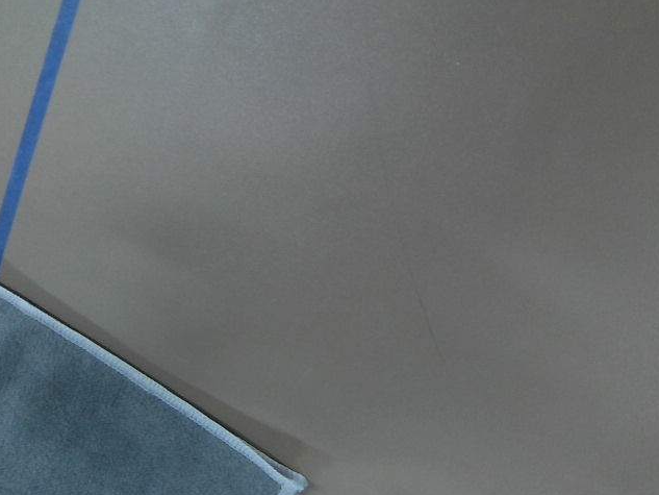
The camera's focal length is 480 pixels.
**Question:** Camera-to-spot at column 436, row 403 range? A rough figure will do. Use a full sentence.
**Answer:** Measured from the camera, the spot at column 436, row 403 is 23 cm away.

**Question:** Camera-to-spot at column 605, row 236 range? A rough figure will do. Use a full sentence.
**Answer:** Measured from the camera, the spot at column 605, row 236 is 21 cm away.

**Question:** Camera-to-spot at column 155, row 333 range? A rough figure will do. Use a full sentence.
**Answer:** Measured from the camera, the spot at column 155, row 333 is 26 cm away.

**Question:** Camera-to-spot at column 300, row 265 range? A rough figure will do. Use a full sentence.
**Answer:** Measured from the camera, the spot at column 300, row 265 is 24 cm away.

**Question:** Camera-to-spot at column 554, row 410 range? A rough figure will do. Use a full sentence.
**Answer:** Measured from the camera, the spot at column 554, row 410 is 22 cm away.

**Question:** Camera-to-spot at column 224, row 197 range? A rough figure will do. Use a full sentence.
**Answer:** Measured from the camera, the spot at column 224, row 197 is 24 cm away.

